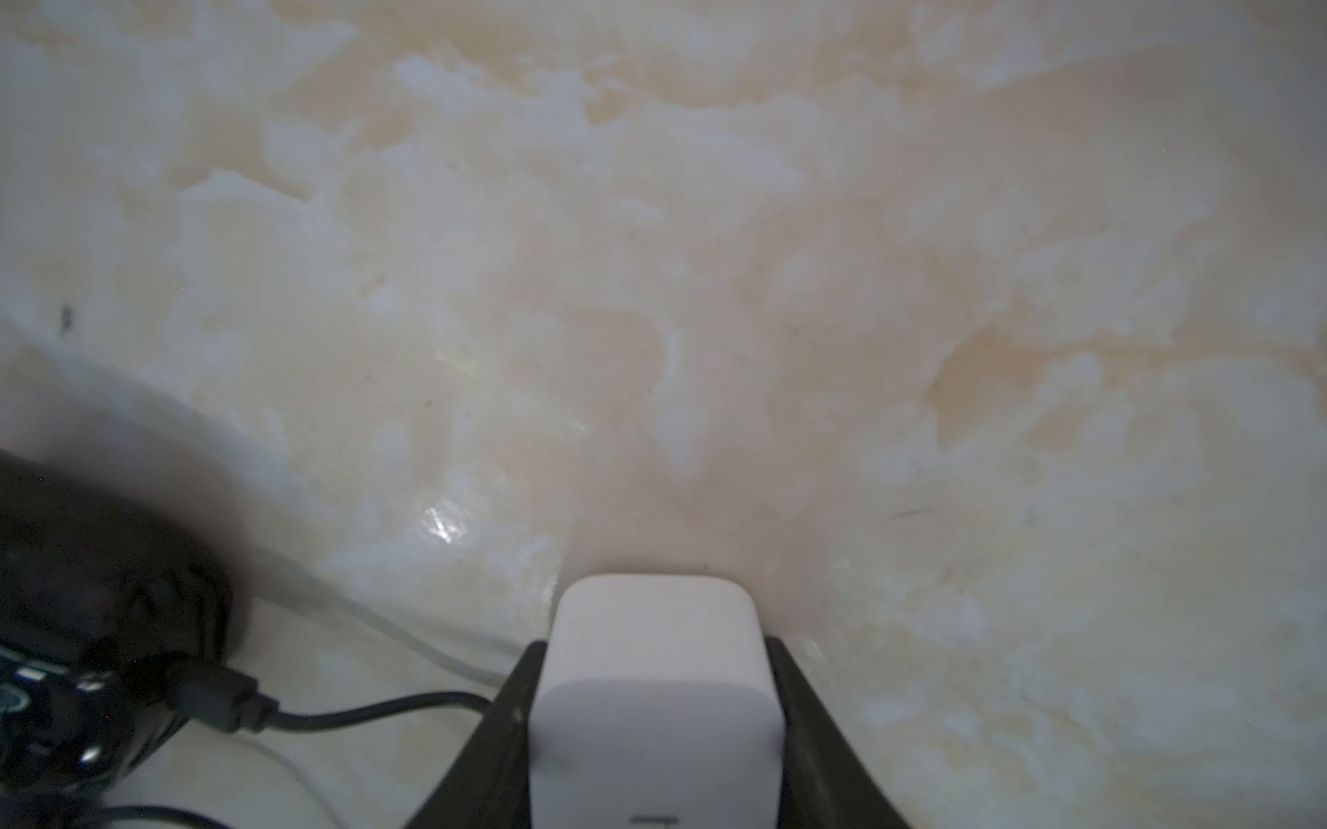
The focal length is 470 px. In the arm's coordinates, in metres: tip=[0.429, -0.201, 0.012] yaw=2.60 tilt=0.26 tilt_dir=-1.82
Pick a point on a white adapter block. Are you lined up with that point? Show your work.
White adapter block: at (653, 689)
Spot straight below the gripper: (657, 667)
Error right in the image ≈ 0.001 m
Error up in the image ≈ 0.016 m (measured in the arm's xy plane; from this camera angle, the point appears below the landing spot)
Image right, in the arm's axes = (cos(yaw), sin(yaw)) = (cos(2.60), sin(2.60)) = (-0.857, 0.516)
Image up, in the arm's axes = (-sin(yaw), cos(yaw)) = (-0.516, -0.857)
Move = error right × image right + error up × image up = 0.001 × (-0.857, 0.516) + 0.016 × (-0.516, -0.857) = (-0.009, -0.013) m
Target = tip + move = (0.429, -0.201) + (-0.009, -0.013) = (0.420, -0.214) m
Distance to move = √((-0.009)² + (-0.013)²) = 0.016 m
Lined up (within 0.02 m)? 0.016 < 0.02, so yes
